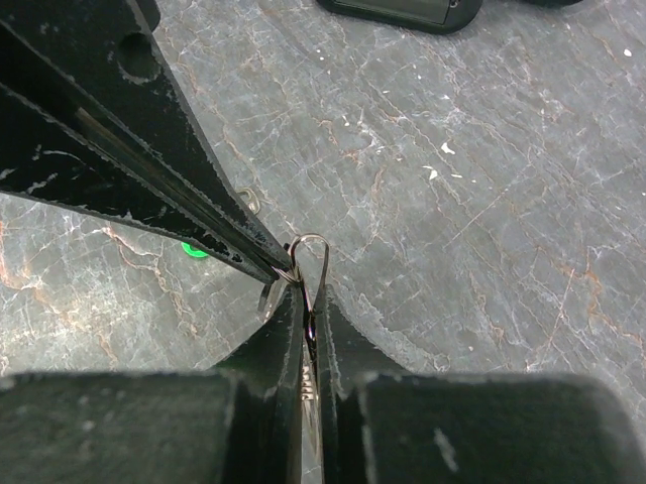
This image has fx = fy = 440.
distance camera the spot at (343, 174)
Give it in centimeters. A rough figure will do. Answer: 30 centimeters.
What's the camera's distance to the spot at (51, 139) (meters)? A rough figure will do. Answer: 0.08 meters.
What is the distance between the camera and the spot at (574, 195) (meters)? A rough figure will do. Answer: 0.32 meters.
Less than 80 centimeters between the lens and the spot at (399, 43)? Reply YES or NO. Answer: YES.
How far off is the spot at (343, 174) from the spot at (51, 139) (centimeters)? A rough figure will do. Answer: 24 centimeters.
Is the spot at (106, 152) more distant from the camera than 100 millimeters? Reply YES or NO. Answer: NO.
